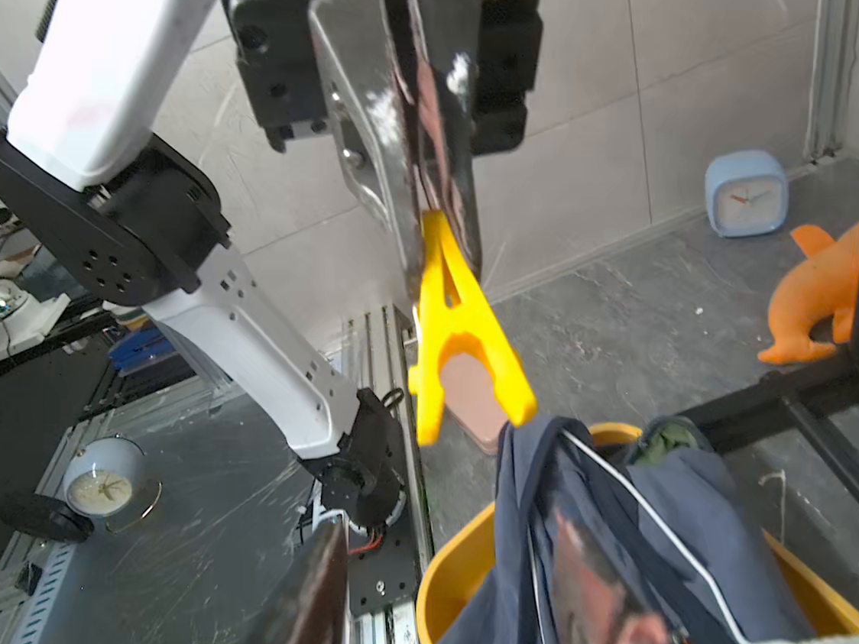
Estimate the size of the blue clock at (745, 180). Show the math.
Physical size ≈ 10.2 cm
Opposite edges: (742, 151), (751, 234)
Size in pixels = √((751 - 742)² + (234 - 151)²) = 83 px
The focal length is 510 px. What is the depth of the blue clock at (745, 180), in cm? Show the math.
Depth = focal length × physical size / size in pixels = 510 × 10.2 / 83 = 62.7 cm
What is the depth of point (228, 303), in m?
0.37
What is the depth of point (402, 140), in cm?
12.9
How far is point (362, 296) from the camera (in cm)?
80.8
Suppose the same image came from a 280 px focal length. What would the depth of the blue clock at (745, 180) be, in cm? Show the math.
Depth = focal length × physical size / size in pixels = 280 × 10.2 / 83 = 34.4 cm
